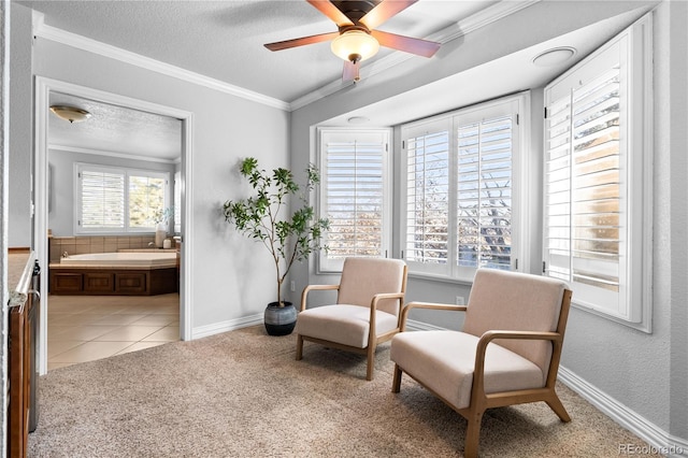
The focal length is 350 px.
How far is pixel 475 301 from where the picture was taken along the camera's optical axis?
95.4 inches

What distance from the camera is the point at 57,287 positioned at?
5461mm

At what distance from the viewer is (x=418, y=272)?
146 inches

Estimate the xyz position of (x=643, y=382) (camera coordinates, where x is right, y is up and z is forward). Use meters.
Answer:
(1.62, -0.83, 1.90)

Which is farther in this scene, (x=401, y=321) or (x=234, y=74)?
(x=234, y=74)

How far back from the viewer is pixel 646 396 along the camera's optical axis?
1875 millimetres

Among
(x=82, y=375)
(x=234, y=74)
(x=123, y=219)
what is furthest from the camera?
(x=123, y=219)

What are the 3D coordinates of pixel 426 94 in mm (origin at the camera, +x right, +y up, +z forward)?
(721, 1183, 3072)

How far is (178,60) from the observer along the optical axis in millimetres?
3207

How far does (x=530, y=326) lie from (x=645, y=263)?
67 centimetres

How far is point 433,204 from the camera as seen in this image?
3.55m

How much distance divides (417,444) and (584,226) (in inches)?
67.4

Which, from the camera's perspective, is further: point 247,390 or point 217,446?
point 247,390

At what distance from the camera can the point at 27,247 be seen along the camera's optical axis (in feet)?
7.82

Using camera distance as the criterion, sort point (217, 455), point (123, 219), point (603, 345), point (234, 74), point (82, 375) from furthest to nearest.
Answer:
point (123, 219) > point (234, 74) > point (82, 375) > point (603, 345) > point (217, 455)

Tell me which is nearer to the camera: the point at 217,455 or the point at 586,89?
the point at 217,455

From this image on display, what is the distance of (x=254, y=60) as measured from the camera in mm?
3213

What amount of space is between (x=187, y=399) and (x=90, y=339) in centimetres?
189

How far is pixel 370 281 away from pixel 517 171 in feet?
5.15

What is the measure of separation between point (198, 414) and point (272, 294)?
2.15 metres

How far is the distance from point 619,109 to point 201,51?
311 centimetres

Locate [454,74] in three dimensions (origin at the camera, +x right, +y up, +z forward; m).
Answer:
(0.85, 1.19, 2.69)

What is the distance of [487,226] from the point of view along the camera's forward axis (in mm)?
3150
